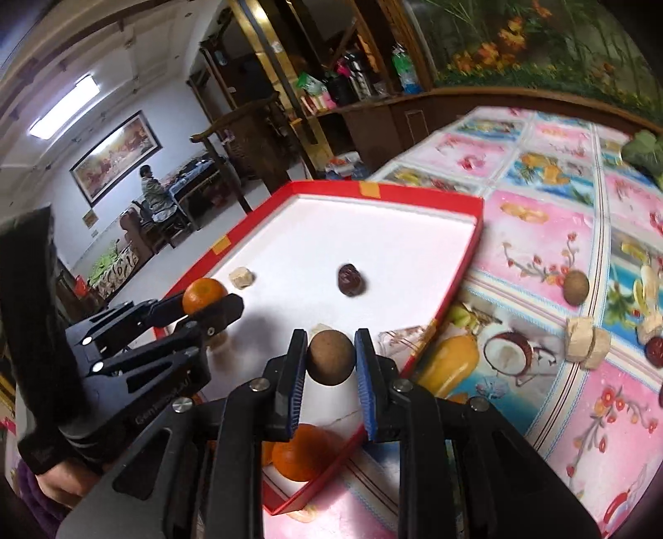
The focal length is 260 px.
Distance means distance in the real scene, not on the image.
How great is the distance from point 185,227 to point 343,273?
387.7cm

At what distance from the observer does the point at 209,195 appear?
3.567 metres

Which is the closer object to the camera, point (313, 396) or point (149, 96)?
point (313, 396)

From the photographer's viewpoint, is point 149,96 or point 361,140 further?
point 149,96

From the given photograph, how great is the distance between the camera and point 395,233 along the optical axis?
22.6 cm

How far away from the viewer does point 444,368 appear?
0.434 ft

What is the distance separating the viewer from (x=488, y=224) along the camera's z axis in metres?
0.199

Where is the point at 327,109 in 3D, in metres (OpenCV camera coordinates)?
(-0.012, -1.164, 1.550)

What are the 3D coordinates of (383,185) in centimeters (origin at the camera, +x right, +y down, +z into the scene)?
(5.6, -9.0, 24.6)

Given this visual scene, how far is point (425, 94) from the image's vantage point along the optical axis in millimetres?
1027

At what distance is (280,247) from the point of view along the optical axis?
0.277 m

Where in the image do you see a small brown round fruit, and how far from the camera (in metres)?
[332,357], 0.102 metres

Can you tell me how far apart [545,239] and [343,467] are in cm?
22.7

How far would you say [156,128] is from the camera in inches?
132.92

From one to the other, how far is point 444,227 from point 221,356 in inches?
8.79

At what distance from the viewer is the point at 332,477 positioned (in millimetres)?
107

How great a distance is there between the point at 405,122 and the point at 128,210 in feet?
13.682

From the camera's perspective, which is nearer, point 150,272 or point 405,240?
point 405,240
